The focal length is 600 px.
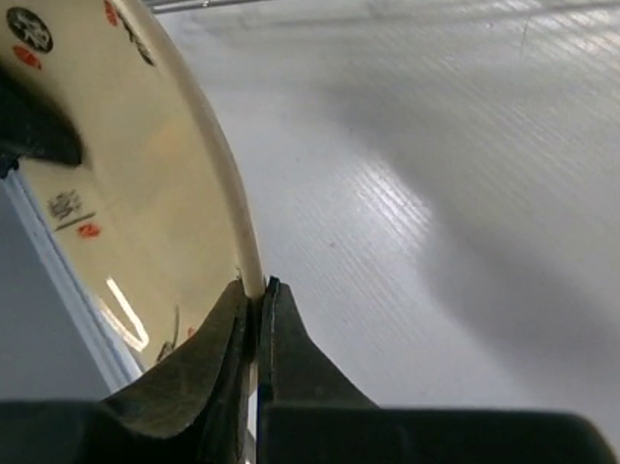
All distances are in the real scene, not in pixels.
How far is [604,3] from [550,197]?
0.09 metres

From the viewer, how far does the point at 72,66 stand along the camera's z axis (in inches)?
7.43

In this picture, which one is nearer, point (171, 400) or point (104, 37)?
point (171, 400)

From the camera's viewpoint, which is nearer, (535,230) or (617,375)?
(617,375)

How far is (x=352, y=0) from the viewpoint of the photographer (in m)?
0.35

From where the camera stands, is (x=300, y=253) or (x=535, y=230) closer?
(x=535, y=230)

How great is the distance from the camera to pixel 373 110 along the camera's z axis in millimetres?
345

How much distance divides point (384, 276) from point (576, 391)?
0.11 m

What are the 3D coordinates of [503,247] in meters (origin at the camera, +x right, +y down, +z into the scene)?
(0.094, 0.007, 0.298)

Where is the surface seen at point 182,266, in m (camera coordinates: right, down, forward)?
(-0.044, 0.012, 0.206)

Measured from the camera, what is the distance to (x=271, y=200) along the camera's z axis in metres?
0.39

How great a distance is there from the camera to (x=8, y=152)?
0.22m

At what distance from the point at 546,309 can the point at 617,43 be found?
12.4cm

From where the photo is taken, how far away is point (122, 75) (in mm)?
177

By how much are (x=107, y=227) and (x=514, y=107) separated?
0.20 m

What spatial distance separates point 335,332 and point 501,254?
11.1cm

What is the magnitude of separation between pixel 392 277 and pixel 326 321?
5.4 centimetres

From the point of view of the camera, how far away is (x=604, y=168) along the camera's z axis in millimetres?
272

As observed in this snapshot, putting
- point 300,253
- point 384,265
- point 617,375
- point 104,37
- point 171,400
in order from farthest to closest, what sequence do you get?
point 300,253 → point 384,265 → point 617,375 → point 104,37 → point 171,400

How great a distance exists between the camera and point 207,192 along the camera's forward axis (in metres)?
0.17

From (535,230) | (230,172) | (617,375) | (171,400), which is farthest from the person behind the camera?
(535,230)

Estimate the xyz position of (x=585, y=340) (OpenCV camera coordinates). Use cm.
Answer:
(12.4, 4.9, 27.5)

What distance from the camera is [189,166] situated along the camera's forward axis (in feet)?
0.58
